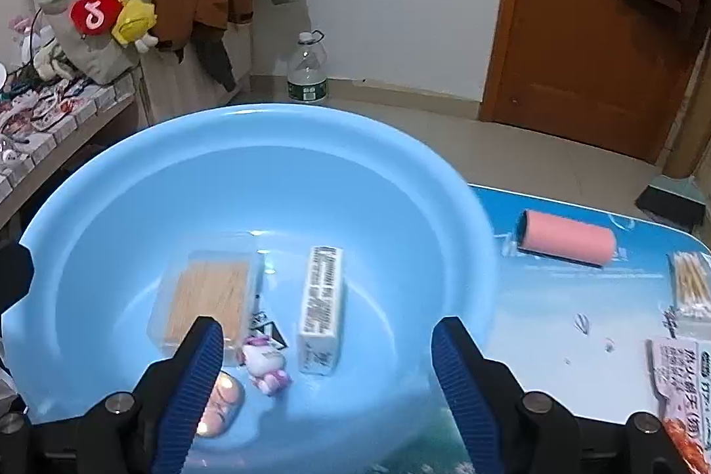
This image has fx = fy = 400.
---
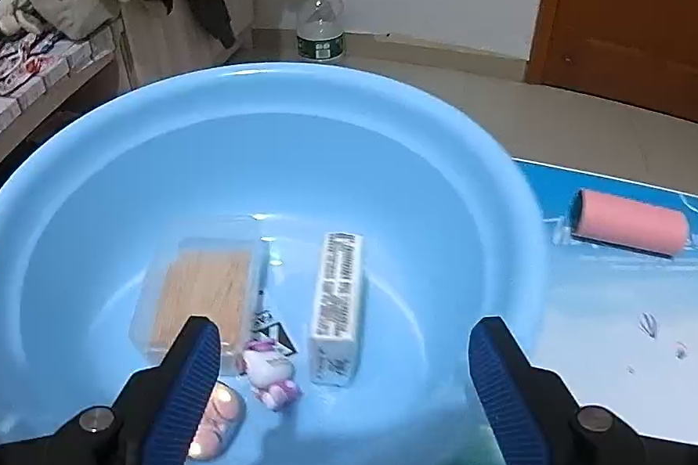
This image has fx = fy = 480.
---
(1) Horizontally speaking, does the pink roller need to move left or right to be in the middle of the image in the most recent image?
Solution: Left.
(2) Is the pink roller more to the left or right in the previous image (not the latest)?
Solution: Right.
